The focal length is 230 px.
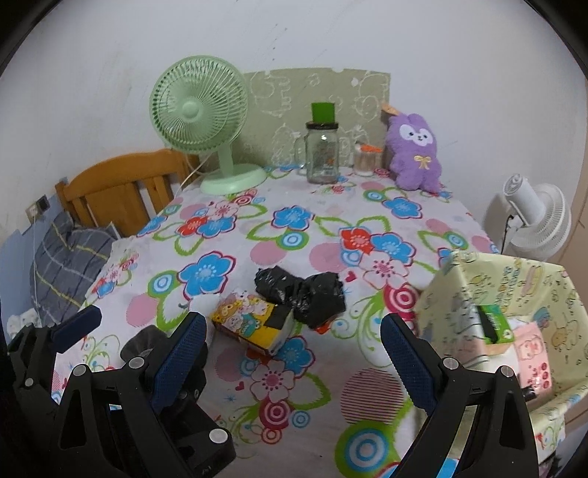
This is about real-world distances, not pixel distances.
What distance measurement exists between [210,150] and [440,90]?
24.51 inches

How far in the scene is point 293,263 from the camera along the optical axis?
303 mm

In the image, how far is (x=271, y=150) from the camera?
0.617m

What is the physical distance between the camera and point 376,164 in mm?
538

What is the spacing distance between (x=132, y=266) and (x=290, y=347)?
29.7 centimetres

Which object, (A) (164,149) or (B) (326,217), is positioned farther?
(A) (164,149)

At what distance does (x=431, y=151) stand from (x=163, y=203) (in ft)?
2.748

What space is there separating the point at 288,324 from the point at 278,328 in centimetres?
1.7

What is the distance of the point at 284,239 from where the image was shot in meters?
0.350

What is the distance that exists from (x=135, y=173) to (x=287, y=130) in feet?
1.800

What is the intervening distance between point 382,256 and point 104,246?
951 millimetres

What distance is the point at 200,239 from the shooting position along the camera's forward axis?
1.190 ft

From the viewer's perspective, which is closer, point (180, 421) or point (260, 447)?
point (180, 421)

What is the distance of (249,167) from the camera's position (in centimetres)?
57.6

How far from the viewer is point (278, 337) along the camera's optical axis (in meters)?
0.191

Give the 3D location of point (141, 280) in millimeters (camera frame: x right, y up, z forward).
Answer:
(-233, -60, 287)

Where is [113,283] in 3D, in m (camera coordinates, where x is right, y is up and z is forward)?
(-0.297, -0.068, 0.283)

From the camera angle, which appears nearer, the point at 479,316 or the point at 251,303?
the point at 479,316

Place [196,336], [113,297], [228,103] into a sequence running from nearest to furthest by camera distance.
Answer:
1. [196,336]
2. [113,297]
3. [228,103]

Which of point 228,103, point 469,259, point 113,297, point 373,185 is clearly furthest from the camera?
point 373,185

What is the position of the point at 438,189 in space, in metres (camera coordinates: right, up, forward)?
(0.348, 0.125, 0.462)

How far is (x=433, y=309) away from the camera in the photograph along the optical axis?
16.5 cm

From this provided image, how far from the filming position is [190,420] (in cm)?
6.5
